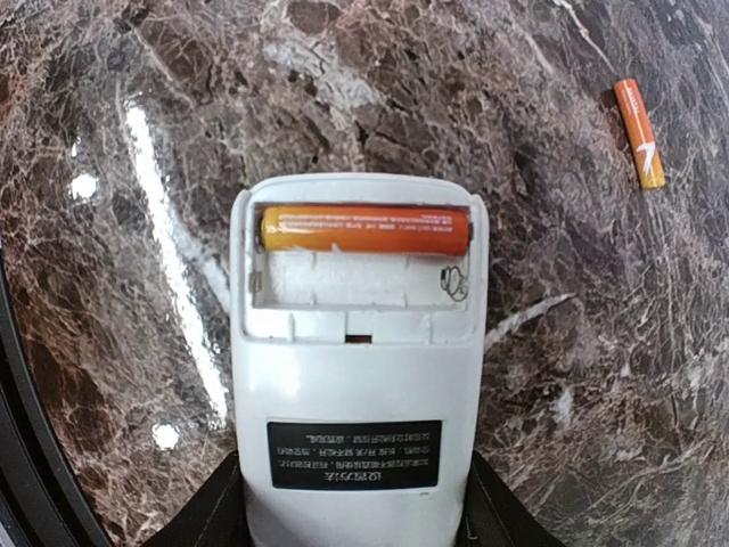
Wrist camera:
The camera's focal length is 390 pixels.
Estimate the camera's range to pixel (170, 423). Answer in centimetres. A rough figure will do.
The estimated depth of pixel (170, 423) from the camera is 10 cm.

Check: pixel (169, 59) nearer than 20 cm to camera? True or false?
True.

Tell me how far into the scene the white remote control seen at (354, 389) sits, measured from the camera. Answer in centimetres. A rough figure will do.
The camera is separated from the white remote control seen at (354, 389) by 8 cm.

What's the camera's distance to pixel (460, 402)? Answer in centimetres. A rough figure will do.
The distance between the camera and pixel (460, 402) comes out to 8 cm.

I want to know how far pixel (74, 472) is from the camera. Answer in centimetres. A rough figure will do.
The camera sees pixel (74, 472) at a depth of 10 cm.

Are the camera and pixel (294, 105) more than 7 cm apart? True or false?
True.

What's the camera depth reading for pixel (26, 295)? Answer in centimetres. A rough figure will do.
The camera sees pixel (26, 295) at a depth of 10 cm.

